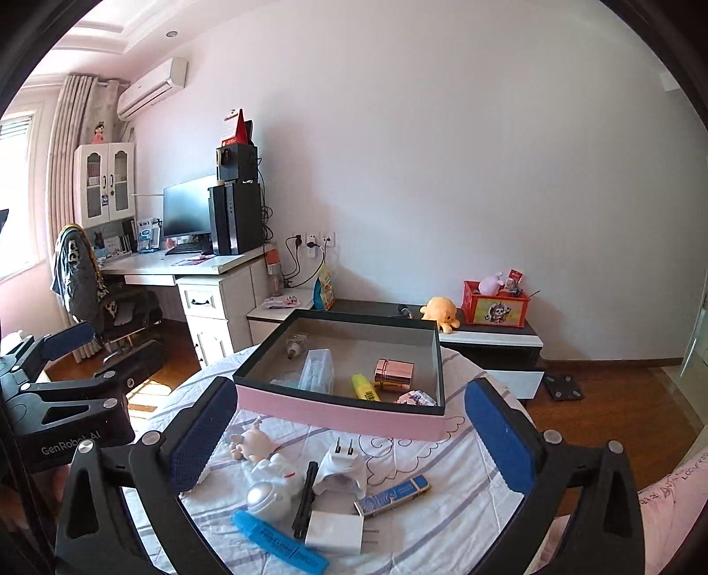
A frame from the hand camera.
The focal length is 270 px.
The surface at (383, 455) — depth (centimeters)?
about 29 cm

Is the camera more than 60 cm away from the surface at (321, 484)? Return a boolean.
false

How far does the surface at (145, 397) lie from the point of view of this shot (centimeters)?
about 126 cm

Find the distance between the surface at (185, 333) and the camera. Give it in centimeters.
about 199 cm

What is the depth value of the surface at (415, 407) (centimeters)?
about 29 cm

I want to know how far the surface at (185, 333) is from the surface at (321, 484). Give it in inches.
about 87 in

